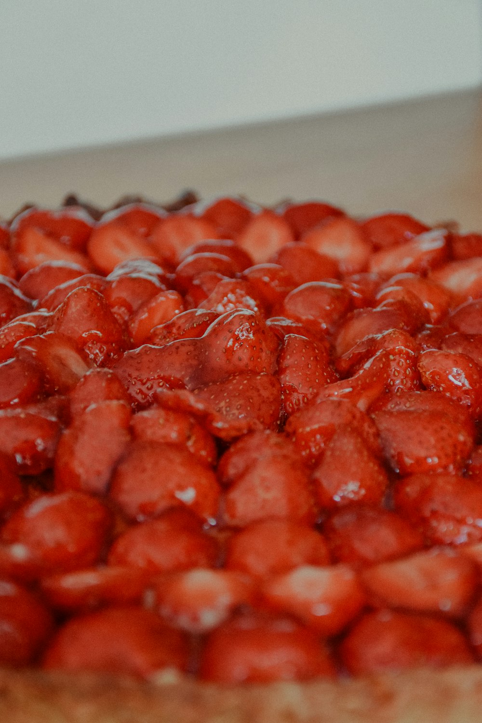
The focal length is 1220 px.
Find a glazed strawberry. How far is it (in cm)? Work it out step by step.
Location: (117, 644)
Edge pixels: (49, 644), (186, 644)
Size in the image = 186 - 49 = 137 px
True size: about 2.9 cm
Depth = focal length * true size / size in the image = 1220 * 2.9 / 137 = 25.8 cm
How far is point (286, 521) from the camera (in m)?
0.292
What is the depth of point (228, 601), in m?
0.268
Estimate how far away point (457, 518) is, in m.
0.300
